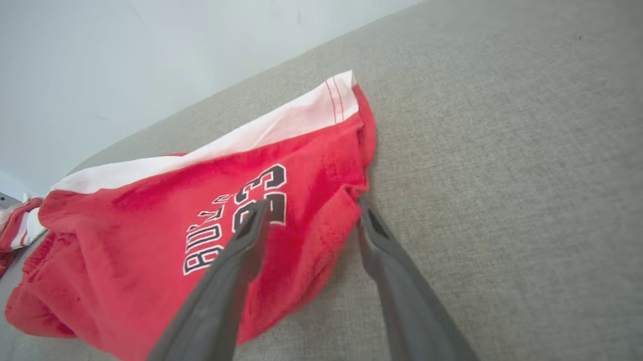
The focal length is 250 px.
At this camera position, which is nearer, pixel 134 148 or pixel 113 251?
pixel 113 251

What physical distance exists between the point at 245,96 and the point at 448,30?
21.0 cm

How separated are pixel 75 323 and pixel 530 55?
32.9 cm

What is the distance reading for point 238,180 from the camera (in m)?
0.160

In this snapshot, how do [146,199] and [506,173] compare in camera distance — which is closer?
[506,173]

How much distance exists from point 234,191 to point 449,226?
121 mm

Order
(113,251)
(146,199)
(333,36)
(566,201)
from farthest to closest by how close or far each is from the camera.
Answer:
(333,36)
(146,199)
(113,251)
(566,201)

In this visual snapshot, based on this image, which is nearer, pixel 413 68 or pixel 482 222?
pixel 482 222

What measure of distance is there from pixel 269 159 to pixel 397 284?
0.382 feet

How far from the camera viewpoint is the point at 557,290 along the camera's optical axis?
86 millimetres

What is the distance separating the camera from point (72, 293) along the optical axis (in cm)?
14.7

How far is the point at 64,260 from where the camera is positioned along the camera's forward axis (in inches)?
6.01

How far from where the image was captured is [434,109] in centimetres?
15.2

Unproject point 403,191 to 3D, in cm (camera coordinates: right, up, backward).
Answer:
(4.4, -0.6, -13.0)

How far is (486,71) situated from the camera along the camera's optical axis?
15.3cm

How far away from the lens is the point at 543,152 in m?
0.113

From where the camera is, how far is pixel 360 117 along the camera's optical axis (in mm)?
153

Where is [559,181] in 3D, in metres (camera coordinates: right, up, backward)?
(0.104, -0.001, -0.104)

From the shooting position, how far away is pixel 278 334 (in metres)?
0.118

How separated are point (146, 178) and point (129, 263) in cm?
6.5

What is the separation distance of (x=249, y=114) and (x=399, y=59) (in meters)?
0.145

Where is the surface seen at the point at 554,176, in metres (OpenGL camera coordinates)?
(0.104, 0.001, -0.106)

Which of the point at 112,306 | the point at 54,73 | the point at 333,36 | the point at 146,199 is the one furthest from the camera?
the point at 54,73
